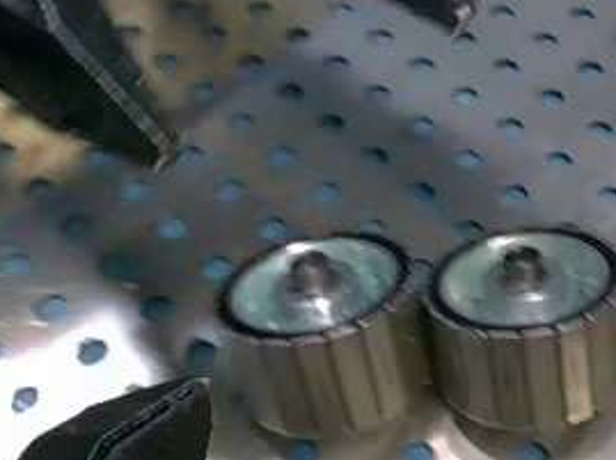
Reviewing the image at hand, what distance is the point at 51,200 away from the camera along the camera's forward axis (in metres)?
0.203

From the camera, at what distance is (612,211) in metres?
0.193

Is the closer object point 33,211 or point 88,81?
point 88,81

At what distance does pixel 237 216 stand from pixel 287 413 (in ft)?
0.192

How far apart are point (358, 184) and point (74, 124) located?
9.6cm

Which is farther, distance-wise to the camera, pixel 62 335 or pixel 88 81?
pixel 62 335

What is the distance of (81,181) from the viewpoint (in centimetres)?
20.6

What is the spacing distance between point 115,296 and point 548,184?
0.314 ft

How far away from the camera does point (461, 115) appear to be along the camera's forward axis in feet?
0.703

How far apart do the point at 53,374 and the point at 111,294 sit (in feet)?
0.066

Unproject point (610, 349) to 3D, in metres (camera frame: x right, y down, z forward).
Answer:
(0.051, 0.020, 0.146)

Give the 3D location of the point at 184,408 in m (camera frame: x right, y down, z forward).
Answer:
(-0.013, 0.019, 0.094)

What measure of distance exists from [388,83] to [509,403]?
0.325 ft

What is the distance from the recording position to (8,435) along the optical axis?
0.167m

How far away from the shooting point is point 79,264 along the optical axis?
0.629 feet

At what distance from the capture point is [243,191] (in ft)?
0.663

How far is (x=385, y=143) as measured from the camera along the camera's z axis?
0.688 ft

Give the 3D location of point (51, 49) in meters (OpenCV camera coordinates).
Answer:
(-0.028, -0.020, 0.106)

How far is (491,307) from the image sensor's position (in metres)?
0.148

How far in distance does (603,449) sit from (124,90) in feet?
0.344
